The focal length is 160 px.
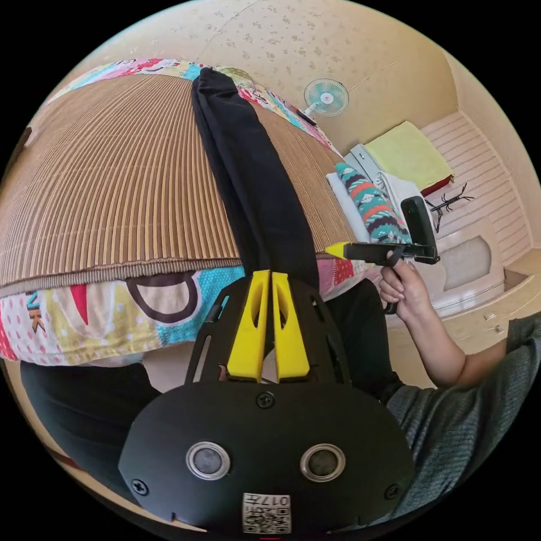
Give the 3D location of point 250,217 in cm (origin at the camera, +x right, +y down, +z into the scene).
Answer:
(-3.1, -8.3, 24.4)

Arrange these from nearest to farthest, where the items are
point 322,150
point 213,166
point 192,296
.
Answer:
point 192,296 → point 213,166 → point 322,150

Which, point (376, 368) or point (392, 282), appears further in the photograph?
point (376, 368)

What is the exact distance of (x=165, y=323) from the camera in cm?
15.5

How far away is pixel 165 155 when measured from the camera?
19.5cm

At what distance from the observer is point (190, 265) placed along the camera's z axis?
175mm

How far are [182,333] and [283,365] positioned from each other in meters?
0.166

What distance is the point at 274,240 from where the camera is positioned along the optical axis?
0.271 m

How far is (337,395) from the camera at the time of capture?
0.044 metres

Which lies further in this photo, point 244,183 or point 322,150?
point 322,150

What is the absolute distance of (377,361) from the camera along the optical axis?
1.254 ft

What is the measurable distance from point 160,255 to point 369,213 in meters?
0.631

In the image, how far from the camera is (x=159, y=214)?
16.9cm

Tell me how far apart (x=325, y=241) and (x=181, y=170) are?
0.346 m

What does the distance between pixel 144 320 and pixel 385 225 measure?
0.668 m

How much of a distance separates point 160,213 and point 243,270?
0.138 metres

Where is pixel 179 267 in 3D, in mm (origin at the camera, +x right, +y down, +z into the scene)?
(-104, -4, 166)

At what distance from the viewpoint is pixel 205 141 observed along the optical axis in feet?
0.817

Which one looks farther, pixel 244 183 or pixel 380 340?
pixel 380 340

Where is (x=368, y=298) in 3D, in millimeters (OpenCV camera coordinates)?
(365, 102, 522)

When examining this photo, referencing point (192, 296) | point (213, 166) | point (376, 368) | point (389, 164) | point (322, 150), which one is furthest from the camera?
point (389, 164)

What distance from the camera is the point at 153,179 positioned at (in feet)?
0.575

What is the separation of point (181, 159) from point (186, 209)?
11.8 cm
